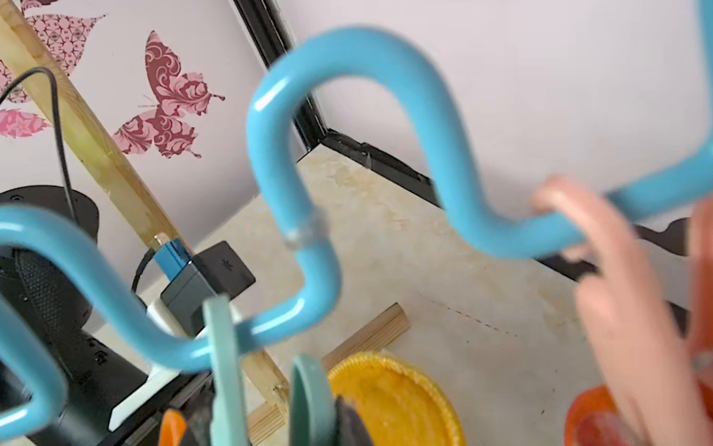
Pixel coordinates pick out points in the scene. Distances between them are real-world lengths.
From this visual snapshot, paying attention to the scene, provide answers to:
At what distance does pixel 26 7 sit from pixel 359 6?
40.1cm

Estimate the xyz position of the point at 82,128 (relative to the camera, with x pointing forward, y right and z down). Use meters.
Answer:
(0.281, -0.173, -0.055)

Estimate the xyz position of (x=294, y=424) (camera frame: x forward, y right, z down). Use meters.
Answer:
(0.095, -0.013, 0.034)

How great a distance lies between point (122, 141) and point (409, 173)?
400mm

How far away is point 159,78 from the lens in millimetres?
643

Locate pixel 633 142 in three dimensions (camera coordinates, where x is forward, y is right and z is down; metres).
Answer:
(0.399, 0.196, -0.058)

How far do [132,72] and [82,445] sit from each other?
1.666ft

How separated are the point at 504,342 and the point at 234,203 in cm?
47.0

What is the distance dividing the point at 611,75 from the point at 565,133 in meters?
0.07

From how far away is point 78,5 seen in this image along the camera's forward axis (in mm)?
547

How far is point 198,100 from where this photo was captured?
691mm

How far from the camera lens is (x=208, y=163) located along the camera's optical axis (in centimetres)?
73.6

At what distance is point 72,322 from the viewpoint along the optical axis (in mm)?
249

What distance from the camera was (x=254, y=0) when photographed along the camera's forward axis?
0.66 metres

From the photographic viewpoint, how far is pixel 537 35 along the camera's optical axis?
39.4 cm

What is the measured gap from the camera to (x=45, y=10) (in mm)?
527

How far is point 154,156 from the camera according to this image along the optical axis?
2.238ft
